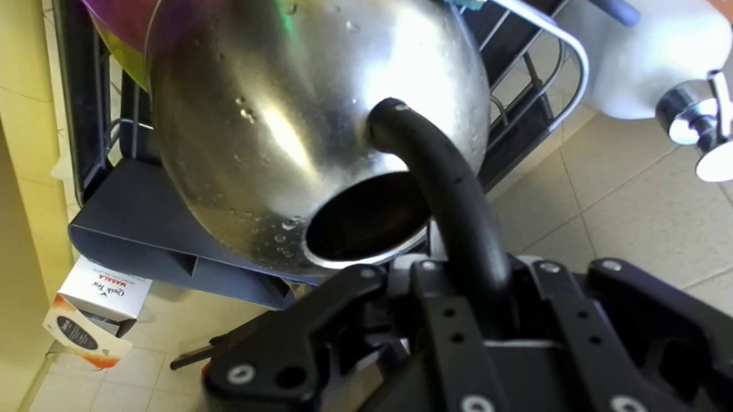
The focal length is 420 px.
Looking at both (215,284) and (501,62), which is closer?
(501,62)

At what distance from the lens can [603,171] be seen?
1.321 ft

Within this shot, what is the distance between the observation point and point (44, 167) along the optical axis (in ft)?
1.717

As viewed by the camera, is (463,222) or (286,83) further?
(286,83)

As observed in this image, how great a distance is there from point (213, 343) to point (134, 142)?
2.081 ft

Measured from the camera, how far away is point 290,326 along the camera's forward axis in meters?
0.099

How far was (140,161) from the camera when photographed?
1.415ft

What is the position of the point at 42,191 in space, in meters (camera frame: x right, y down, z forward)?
(-0.438, -0.021, 0.562)

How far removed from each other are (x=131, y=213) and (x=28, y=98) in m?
0.194

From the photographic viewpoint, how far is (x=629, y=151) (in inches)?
15.07

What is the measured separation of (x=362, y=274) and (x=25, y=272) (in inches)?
34.08

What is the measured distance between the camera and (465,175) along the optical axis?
0.127 meters

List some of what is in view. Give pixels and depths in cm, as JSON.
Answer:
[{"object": "silver kettle", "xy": [314, 126], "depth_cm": 15.9}]

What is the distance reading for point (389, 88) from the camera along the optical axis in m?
0.159

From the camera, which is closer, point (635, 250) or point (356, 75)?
point (356, 75)

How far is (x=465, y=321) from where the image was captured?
0.095m

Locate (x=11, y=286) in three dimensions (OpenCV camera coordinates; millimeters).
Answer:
(-654, 144, 769)

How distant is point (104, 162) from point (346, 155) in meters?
0.344
